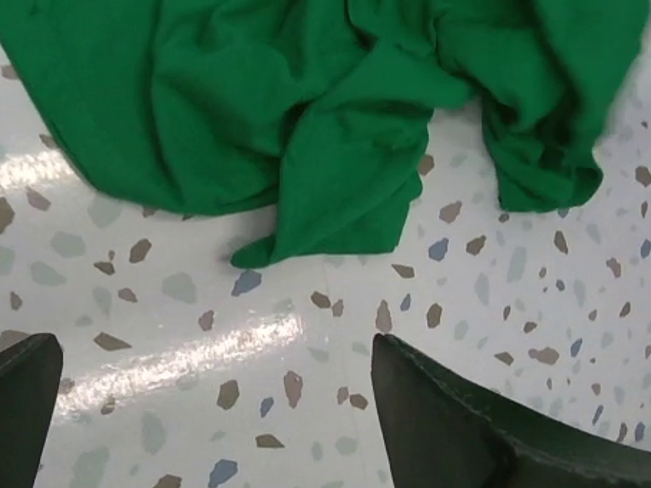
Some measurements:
The distance from the fingertips to the green cloth at (221,58) is 6.5in.
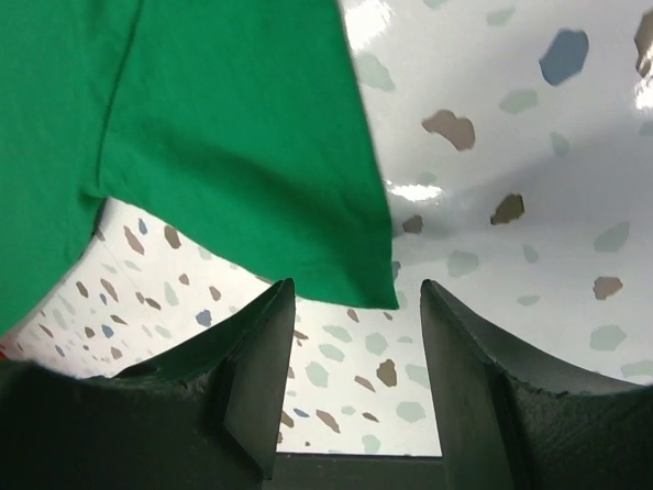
The distance from the fingertips to the green fabric at (187,91) is 4.7in.
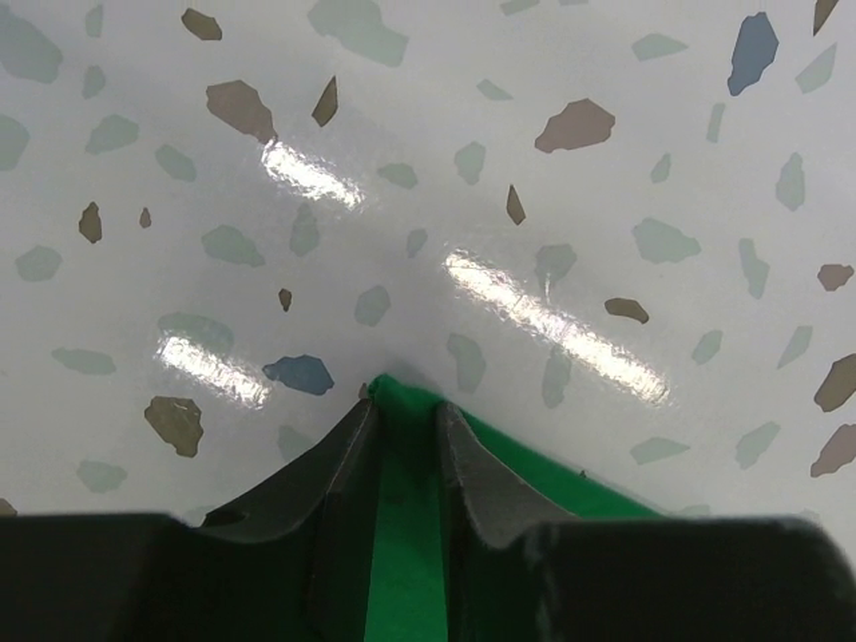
The distance from the fingertips to the green fabric at (405,598) is 2.4in.
